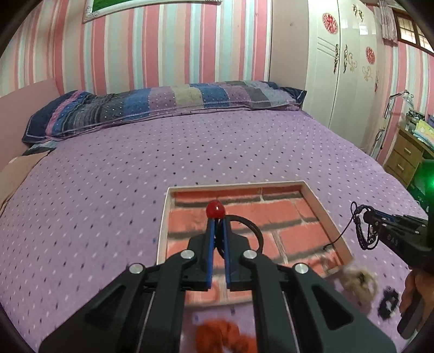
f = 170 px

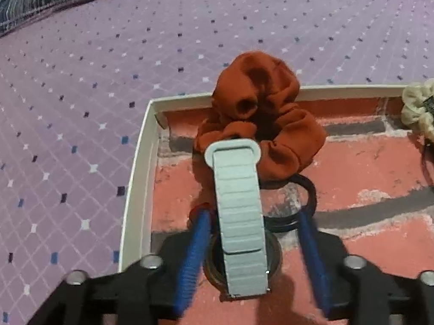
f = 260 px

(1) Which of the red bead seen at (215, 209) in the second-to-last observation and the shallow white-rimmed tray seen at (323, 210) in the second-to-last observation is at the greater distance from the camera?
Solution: The shallow white-rimmed tray is the more distant one.
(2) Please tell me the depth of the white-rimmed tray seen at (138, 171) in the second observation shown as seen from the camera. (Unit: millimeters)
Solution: It's roughly 151 millimetres from the lens.
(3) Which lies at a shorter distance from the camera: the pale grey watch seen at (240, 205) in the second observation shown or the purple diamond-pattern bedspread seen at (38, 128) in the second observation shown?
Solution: Going with the pale grey watch.
